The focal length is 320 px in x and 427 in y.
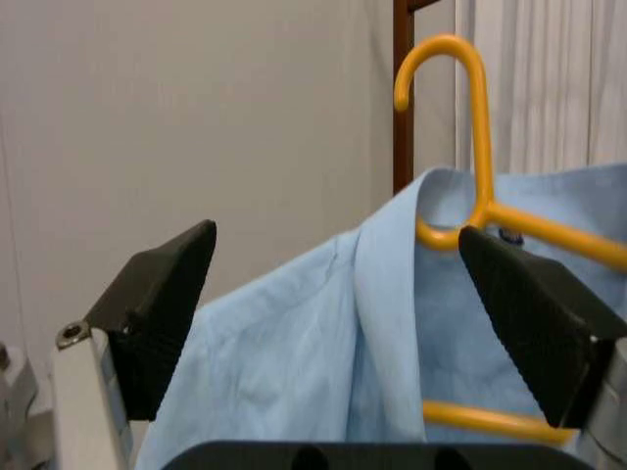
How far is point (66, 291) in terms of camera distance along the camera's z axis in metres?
0.479

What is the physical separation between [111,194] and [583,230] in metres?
0.579

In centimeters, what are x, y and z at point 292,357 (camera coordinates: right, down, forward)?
(-1.3, 6.2, 22.1)

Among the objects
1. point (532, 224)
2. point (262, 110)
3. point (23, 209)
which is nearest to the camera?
point (532, 224)

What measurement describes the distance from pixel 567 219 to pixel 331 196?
1.910ft

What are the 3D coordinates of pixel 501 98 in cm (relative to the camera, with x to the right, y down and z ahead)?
(55.6, -30.6, 92.2)

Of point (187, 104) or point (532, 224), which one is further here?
point (187, 104)

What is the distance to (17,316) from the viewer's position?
0.446m

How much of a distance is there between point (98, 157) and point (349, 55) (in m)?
0.568

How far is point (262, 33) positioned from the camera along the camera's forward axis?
0.642 metres

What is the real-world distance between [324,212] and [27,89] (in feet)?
1.764

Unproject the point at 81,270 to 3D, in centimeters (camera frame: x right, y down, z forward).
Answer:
(-35.6, 3.8, 48.9)

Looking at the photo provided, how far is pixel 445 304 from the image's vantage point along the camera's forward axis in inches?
8.33

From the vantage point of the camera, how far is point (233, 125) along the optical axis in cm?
61.2

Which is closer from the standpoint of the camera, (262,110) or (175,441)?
(175,441)

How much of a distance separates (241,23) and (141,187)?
0.997 ft

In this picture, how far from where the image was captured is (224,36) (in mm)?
598

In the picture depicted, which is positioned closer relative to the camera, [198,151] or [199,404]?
[199,404]

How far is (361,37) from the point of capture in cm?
79.9

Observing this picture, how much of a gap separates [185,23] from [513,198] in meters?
0.564

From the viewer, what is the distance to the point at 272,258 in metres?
0.671

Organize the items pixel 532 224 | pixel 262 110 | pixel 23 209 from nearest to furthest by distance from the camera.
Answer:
pixel 532 224 → pixel 23 209 → pixel 262 110

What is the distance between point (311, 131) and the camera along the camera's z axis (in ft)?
2.355
